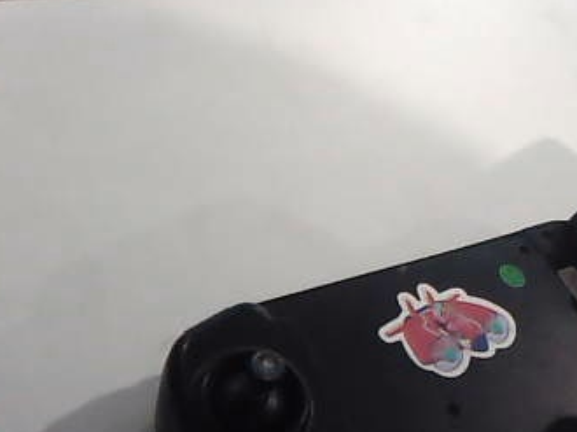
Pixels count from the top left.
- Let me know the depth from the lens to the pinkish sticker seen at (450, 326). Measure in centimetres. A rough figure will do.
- 27 centimetres.
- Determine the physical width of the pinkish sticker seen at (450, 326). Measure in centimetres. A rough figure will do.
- 4 centimetres.
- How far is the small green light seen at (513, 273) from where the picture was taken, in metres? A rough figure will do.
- 0.29 metres.
